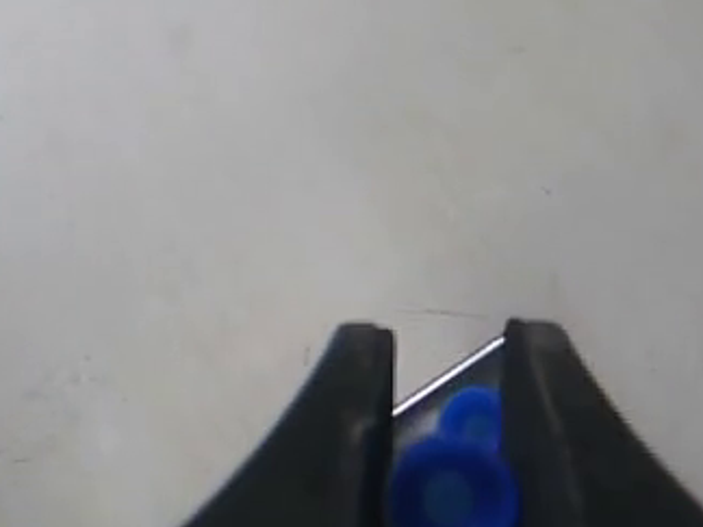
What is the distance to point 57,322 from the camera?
28.8 cm

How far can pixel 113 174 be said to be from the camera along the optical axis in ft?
0.965

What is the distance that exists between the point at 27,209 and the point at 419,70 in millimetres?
111

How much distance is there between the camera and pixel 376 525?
10.0 cm

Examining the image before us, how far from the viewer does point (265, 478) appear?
88 mm

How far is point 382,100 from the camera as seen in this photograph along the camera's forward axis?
0.296 m

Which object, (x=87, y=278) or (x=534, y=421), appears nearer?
(x=534, y=421)

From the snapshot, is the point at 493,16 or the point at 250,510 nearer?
the point at 250,510

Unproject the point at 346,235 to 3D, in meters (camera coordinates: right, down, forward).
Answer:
(-0.001, -0.008, 0.289)

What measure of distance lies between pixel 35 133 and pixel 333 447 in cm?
22.7

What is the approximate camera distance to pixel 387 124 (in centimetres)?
29.4

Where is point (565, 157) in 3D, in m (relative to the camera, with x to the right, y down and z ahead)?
(0.059, -0.029, 0.291)

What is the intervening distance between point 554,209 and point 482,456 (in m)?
0.193

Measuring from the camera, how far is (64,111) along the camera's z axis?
0.298 m

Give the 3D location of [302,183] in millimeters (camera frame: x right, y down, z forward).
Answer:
(-13, -22, 292)

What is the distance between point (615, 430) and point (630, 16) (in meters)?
0.229

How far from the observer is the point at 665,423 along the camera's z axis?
10.99 inches

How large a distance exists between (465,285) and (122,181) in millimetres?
96

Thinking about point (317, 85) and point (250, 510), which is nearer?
point (250, 510)

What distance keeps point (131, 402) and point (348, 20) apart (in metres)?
0.117

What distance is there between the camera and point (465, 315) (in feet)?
0.934
